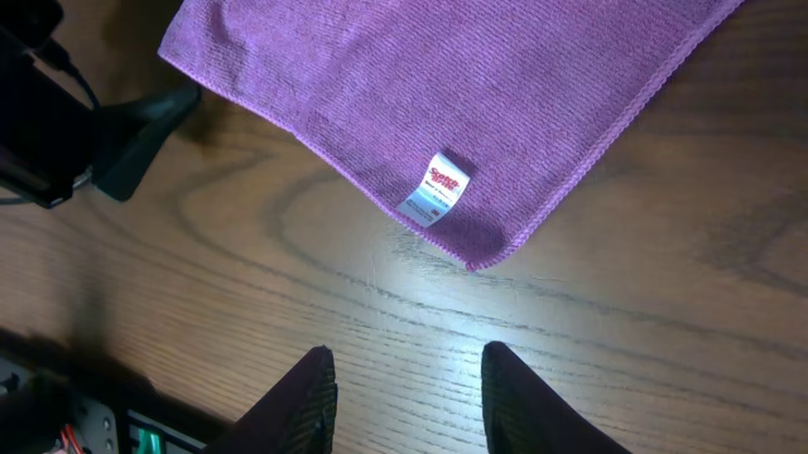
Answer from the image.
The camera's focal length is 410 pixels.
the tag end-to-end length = 34 mm
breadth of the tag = 20 mm
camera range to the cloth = 187 mm
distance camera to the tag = 206 mm
